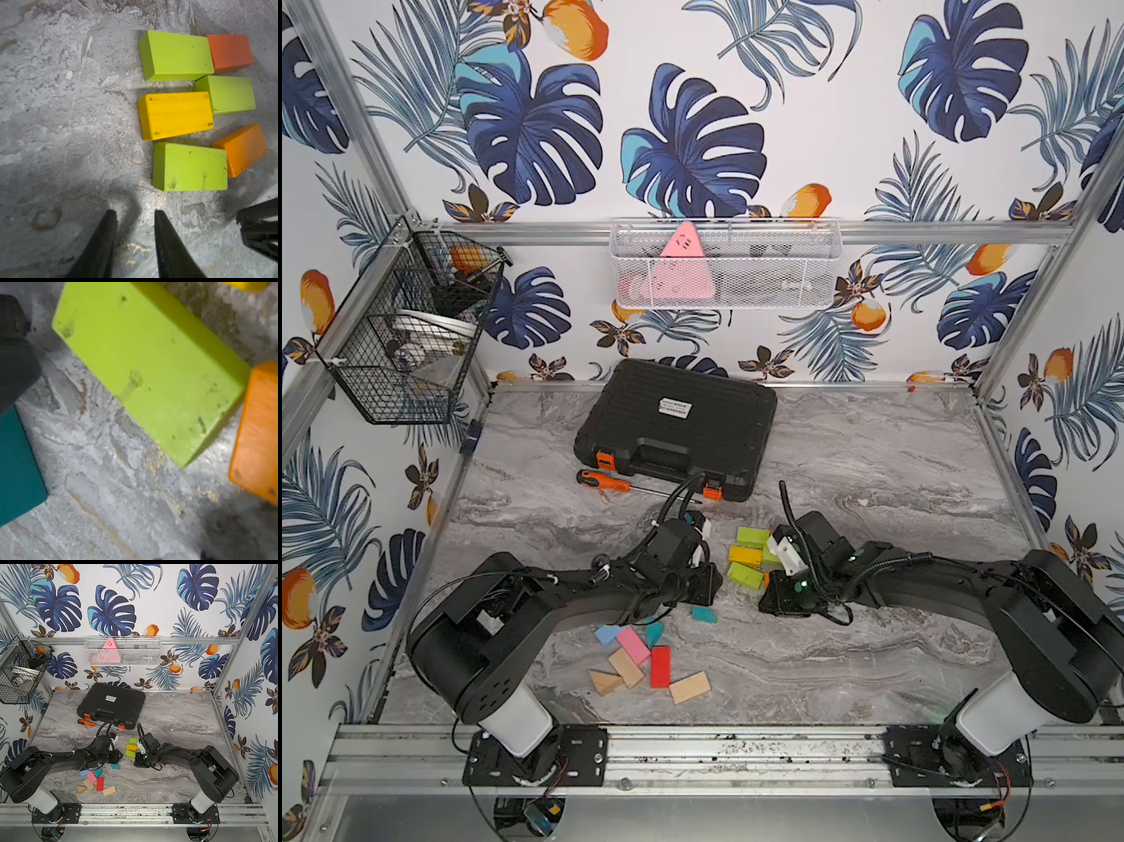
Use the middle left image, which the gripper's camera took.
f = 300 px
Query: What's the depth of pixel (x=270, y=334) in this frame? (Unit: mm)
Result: About 72 mm from the camera.
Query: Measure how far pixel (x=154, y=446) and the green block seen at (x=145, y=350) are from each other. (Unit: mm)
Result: It comes to 37 mm.
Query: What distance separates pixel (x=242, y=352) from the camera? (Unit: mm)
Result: 78 mm, roughly.
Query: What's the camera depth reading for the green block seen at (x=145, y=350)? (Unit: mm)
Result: Looks like 80 mm.
